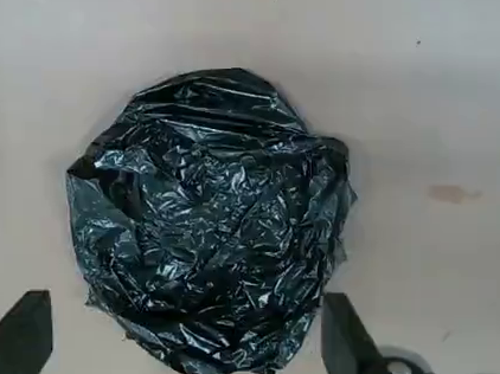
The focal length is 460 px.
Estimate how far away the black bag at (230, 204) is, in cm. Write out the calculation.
True size ≈ 32.7 cm
Edges: (126, 328), (301, 121)
Apparent size = √((301 − 126)² + (328 − 121)²) = 271 px
Depth = focal length × true size ÷ apparent size = 460 × 32.7 ÷ 271 = 55.5 cm
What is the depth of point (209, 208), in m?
0.558
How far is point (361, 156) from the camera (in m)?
0.564
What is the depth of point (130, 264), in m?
0.589
